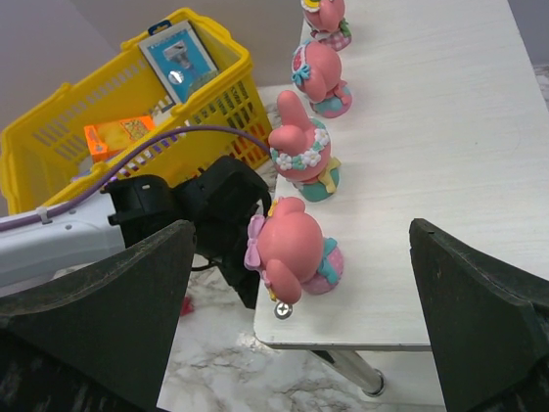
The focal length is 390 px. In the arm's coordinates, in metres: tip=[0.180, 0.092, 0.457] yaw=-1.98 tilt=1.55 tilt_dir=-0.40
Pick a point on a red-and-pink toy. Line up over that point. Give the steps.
Red-and-pink toy: pixel (297, 260)
Going straight down, the gripper lands at: (360, 314)
Error right in the image ≈ -0.022 m
Error up in the image ≈ 0.015 m
Image right, in the arm's axes = (cos(yaw), sin(yaw)) = (cos(-1.98), sin(-1.98)) = (-0.398, -0.917)
Image up, in the arm's axes = (-sin(yaw), cos(yaw)) = (0.917, -0.398)
Move = error right × image right + error up × image up = -0.022 × (-0.398, -0.917) + 0.015 × (0.917, -0.398) = (0.023, 0.014) m
Target = tip + move = (0.180, 0.092) + (0.023, 0.014) = (0.203, 0.106) m
Length of the move = √(0.023² + 0.014²) = 0.027 m
Lined up before the move (within 0.02 m)? 0.027 ≥ 0.02, so no
